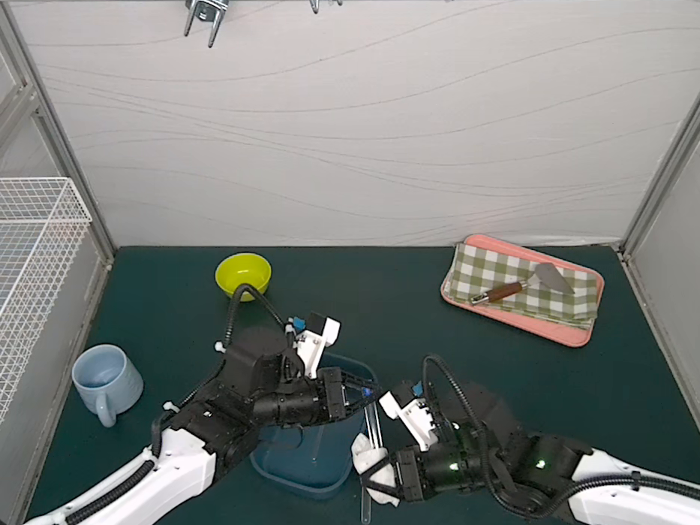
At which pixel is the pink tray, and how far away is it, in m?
(559, 301), 1.142 m
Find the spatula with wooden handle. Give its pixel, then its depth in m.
(546, 274), 1.176 m
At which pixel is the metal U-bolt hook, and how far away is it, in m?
(208, 1), 0.818 m
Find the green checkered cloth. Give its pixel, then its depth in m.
(503, 276), 1.185 m
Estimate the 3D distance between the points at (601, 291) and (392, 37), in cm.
65.9
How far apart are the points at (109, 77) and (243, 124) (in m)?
0.240
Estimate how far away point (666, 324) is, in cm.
116.1
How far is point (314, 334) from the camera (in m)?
0.733
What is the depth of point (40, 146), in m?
1.015
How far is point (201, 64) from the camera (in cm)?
94.3
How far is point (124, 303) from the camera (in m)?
1.152
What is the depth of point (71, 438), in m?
0.949
